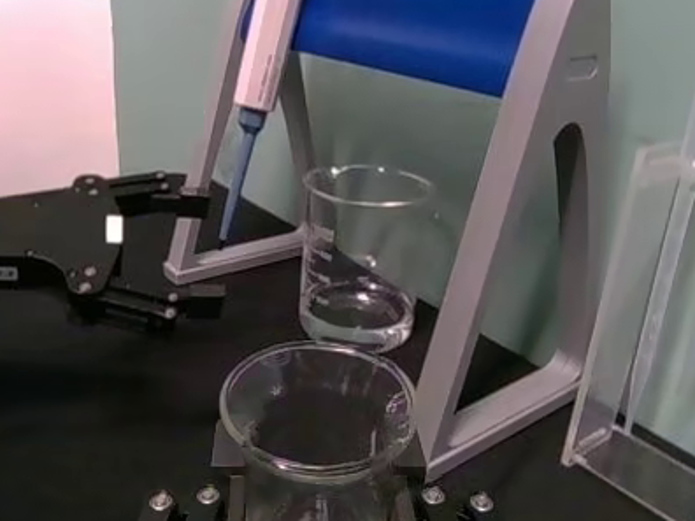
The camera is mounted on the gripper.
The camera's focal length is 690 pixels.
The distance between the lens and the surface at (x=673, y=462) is 42 centimetres.
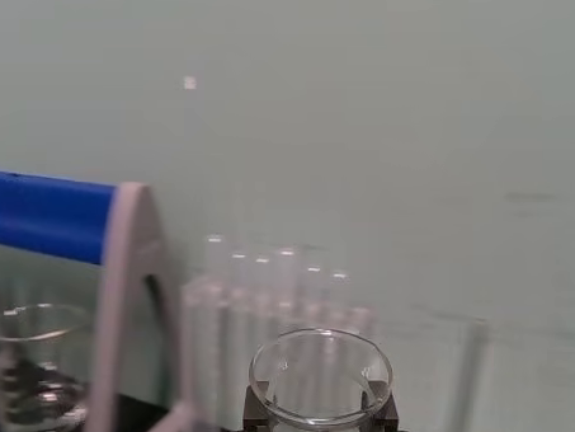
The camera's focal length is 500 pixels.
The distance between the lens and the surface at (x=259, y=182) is 47 centimetres.
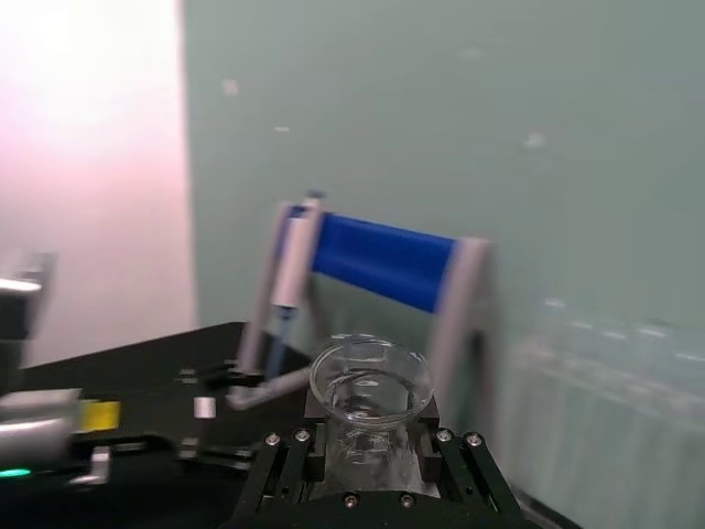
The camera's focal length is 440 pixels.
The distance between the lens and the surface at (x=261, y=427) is 54 centimetres.
